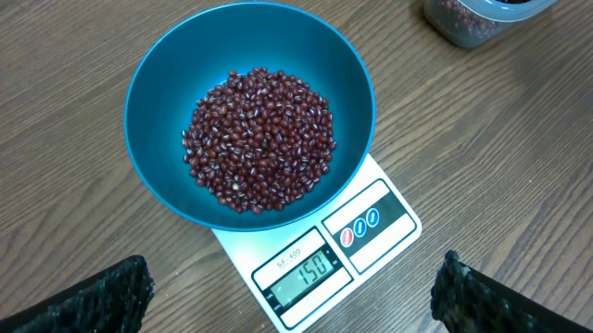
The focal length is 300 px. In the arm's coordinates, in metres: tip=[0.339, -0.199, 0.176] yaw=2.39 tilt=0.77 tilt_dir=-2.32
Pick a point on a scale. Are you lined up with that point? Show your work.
Scale: at (303, 262)
Where the gripper would land, going straight down: (294, 268)
Offset right in the image ~ 0.007 m
Offset up in the image ~ 0.005 m
Image right, in the arm's axes = (cos(yaw), sin(yaw)) = (cos(2.39), sin(2.39)) = (-0.731, 0.683)
Image up, in the arm's axes = (-sin(yaw), cos(yaw)) = (-0.683, -0.731)
Move = offset right * image right + offset up * image up = 0.007 * (-0.731, 0.683) + 0.005 * (-0.683, -0.731) = (-0.009, 0.001) m
Goal = tip + move = (0.339, -0.199) + (-0.009, 0.001) = (0.330, -0.198) m
Distance to move = sqrt((-0.009)**2 + 0.001**2) = 0.009 m
Lined up (within 0.02 m)? 0.009 < 0.02, so yes
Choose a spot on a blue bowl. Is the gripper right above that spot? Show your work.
Blue bowl: at (242, 36)
Where the gripper would land, going straight down: (294, 268)
Offset right in the image ~ -0.046 m
Offset up in the image ~ 0.181 m
Image right, in the arm's axes = (cos(yaw), sin(yaw)) = (cos(2.39), sin(2.39)) = (-0.731, 0.683)
Image up, in the arm's axes = (-sin(yaw), cos(yaw)) = (-0.683, -0.731)
Move = offset right * image right + offset up * image up = -0.046 * (-0.731, 0.683) + 0.181 * (-0.683, -0.731) = (-0.090, -0.164) m
Goal = tip + move = (0.339, -0.199) + (-0.090, -0.164) = (0.249, -0.363) m
Distance to move = sqrt((-0.090)**2 + (-0.164)**2) = 0.187 m
Lined up (within 0.02 m)? 0.187 >= 0.02, so no
